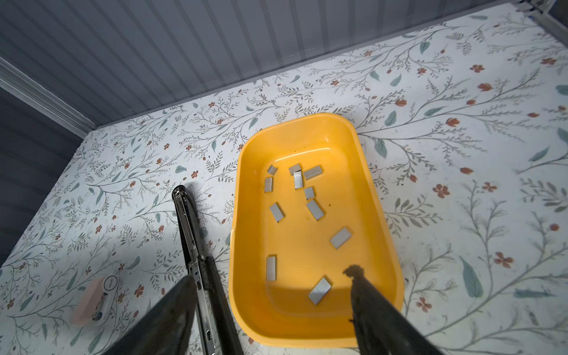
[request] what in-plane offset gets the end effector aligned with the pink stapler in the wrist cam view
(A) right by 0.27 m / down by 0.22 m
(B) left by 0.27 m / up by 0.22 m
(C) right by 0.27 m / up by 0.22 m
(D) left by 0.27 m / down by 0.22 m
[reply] (D)
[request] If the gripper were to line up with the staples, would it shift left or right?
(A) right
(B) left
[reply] (A)
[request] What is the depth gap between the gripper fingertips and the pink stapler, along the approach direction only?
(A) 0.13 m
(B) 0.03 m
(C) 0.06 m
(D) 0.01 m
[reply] (A)
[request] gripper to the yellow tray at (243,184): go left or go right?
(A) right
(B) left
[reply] (B)
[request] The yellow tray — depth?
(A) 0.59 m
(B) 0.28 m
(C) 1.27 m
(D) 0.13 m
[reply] (B)
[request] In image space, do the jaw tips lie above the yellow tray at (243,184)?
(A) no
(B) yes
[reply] (A)
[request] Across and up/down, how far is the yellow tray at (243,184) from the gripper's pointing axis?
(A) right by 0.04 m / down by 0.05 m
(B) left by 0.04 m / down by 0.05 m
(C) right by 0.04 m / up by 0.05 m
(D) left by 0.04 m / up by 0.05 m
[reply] (B)
